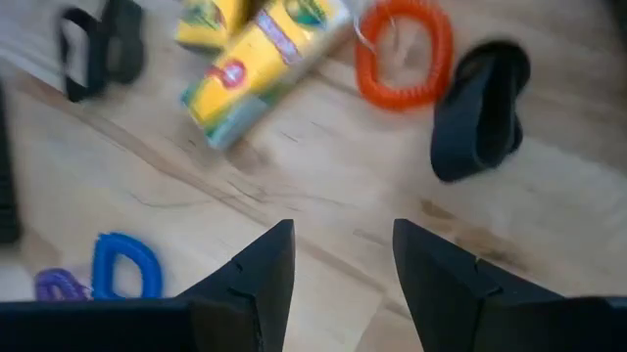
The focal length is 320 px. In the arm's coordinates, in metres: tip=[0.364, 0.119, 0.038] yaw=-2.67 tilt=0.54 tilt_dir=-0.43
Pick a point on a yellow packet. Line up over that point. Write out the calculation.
Yellow packet: pixel (253, 73)
Spot straight below the gripper: (376, 218)
Gap right in the image ~ -0.056 m
Gap up in the image ~ 0.071 m
Image right, in the arm's axes = (cos(yaw), sin(yaw)) = (cos(-2.67), sin(-2.67)) = (-0.891, -0.454)
Image up, in the arm's axes = (-sin(yaw), cos(yaw)) = (0.454, -0.891)
Move = gap right * image right + gap up * image up = -0.056 * (-0.891, -0.454) + 0.071 * (0.454, -0.891) = (0.082, -0.038) m
Goal = tip + move = (0.364, 0.119) + (0.082, -0.038) = (0.446, 0.081) m
Length of the move = sqrt(0.082**2 + (-0.038)**2) = 0.090 m
Lined up before moving (within 0.02 m)? 0.090 >= 0.02, so no
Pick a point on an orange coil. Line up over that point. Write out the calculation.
Orange coil: pixel (395, 99)
Spot straight below the gripper: (376, 218)
Gap right in the image ~ 0.010 m
Gap up in the image ~ 0.057 m
Image right, in the arm's axes = (cos(yaw), sin(yaw)) = (cos(-2.67), sin(-2.67)) = (-0.891, -0.454)
Image up, in the arm's axes = (-sin(yaw), cos(yaw)) = (0.454, -0.891)
Move = gap right * image right + gap up * image up = 0.010 * (-0.891, -0.454) + 0.057 * (0.454, -0.891) = (0.017, -0.055) m
Goal = tip + move = (0.364, 0.119) + (0.017, -0.055) = (0.381, 0.064) m
Length of the move = sqrt(0.017**2 + (-0.055)**2) = 0.058 m
Lined up before moving (within 0.02 m)? 0.058 >= 0.02, so no
